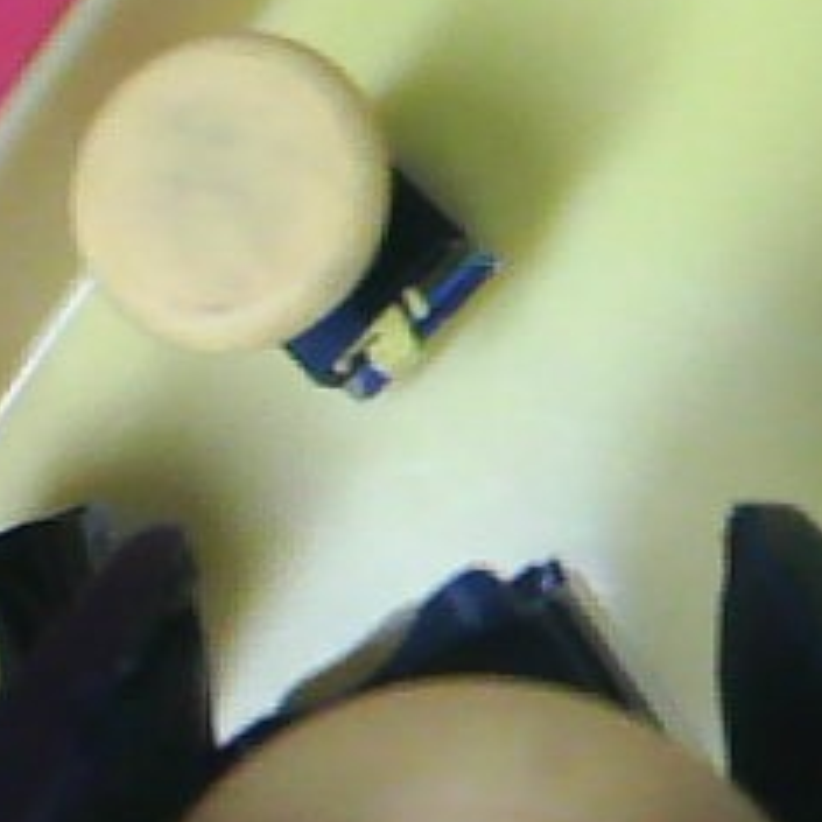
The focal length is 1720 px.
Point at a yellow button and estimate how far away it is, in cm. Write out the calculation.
Location: (229, 197)
Endpoints: (118, 304), (344, 79)
Span in the image = √((344 − 118)² + (304 − 79)²) = 319 px
Real span ≈ 3.7 cm
Distance = focal length × real span / span in the image = 1720 × 3.7 / 319 = 19.9 cm
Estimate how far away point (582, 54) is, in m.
0.273
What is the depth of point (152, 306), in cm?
20.0
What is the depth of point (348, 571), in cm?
26.5
